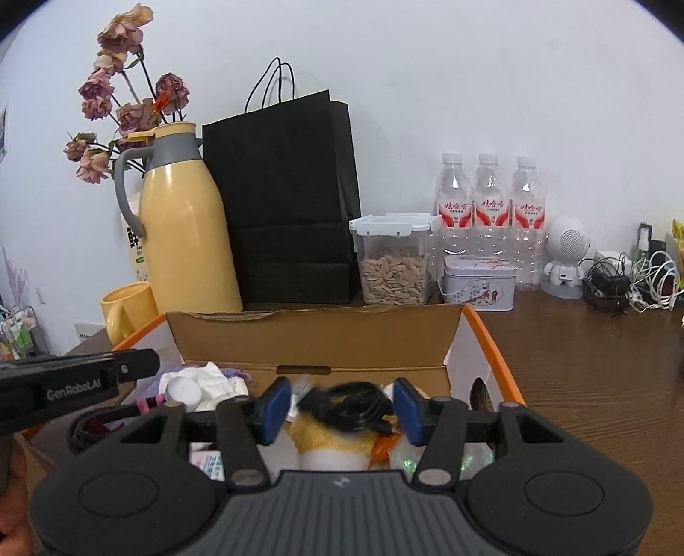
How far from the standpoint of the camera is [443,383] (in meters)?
0.29

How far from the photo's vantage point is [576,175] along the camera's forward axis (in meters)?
0.42

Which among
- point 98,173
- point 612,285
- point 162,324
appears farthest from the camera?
point 98,173

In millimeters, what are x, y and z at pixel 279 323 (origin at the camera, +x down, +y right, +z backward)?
(14, -63, -313)

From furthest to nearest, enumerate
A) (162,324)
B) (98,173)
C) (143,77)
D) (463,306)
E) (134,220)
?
(143,77) → (98,173) → (134,220) → (162,324) → (463,306)

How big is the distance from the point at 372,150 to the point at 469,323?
1.265 ft

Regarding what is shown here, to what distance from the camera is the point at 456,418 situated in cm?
8.1

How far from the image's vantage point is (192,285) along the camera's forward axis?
1.363 feet

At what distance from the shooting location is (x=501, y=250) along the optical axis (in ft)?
1.53

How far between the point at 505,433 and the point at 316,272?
17.40 inches

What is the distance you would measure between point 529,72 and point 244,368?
64.6 centimetres

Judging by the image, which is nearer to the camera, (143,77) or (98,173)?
(98,173)

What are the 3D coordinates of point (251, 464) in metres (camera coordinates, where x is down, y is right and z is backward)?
(0.034, -0.020, -0.061)

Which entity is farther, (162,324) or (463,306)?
(162,324)

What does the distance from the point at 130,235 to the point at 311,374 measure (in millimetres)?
447

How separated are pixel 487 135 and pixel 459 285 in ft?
0.90

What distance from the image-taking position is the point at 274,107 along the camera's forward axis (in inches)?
16.31

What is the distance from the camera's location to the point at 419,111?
0.46 metres

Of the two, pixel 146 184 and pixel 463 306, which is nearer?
pixel 463 306

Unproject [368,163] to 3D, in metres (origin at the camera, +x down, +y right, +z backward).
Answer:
(-0.255, 0.045, -0.518)

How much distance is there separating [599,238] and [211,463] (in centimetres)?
66.8

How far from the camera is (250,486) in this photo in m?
0.05

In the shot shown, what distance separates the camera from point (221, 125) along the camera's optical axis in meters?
0.45
